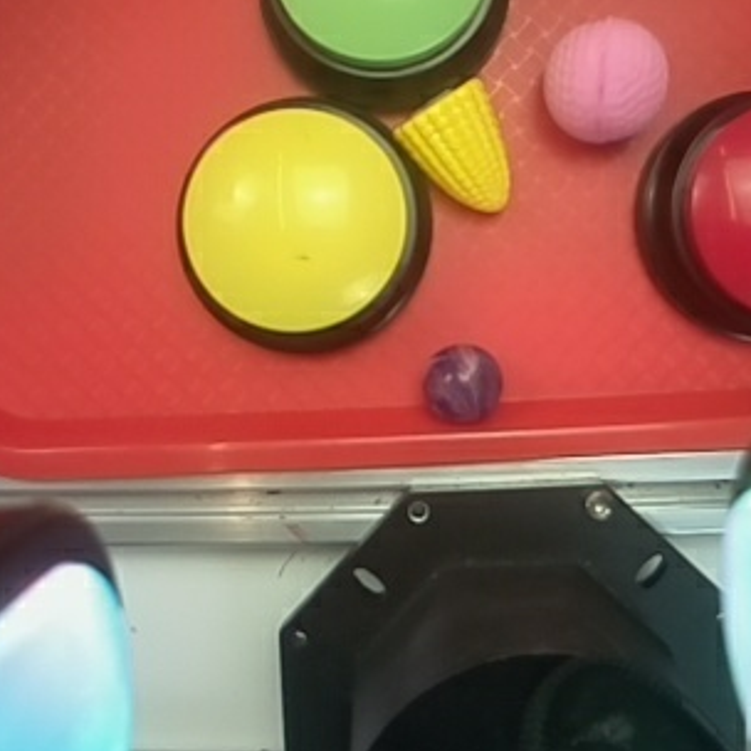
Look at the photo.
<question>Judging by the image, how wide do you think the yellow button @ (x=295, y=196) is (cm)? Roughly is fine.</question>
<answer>Roughly 7 cm.</answer>
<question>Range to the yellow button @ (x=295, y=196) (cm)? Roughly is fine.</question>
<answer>I'd estimate 25 cm.</answer>
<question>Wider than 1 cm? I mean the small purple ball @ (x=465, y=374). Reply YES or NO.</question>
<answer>YES</answer>
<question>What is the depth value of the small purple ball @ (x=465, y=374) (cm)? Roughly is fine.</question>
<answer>The camera is 27 cm from the small purple ball @ (x=465, y=374).</answer>
